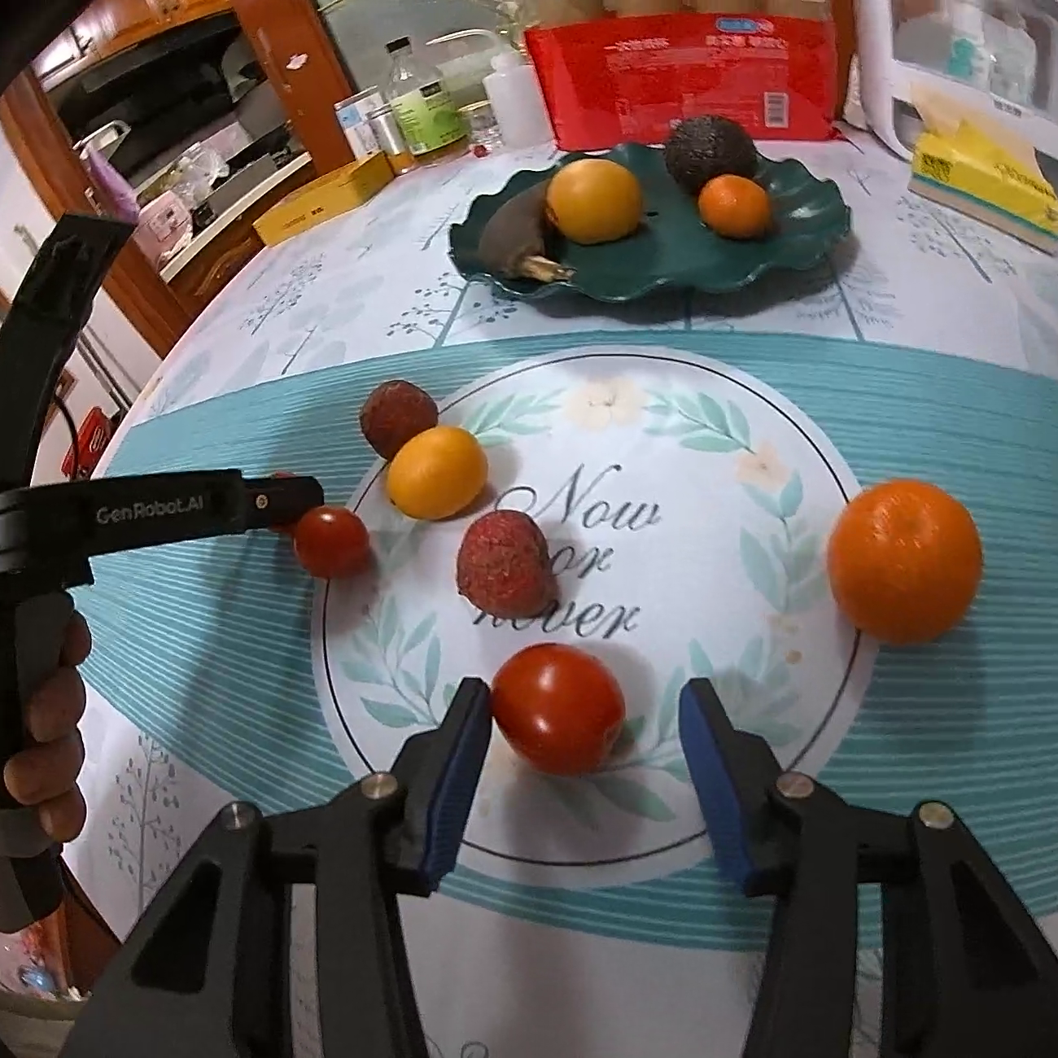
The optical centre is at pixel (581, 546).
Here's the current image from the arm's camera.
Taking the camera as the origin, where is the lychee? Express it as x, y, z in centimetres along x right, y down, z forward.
(-2.3, 0.1, 13.5)
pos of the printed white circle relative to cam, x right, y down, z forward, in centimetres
(5.9, -5.0, 17.2)
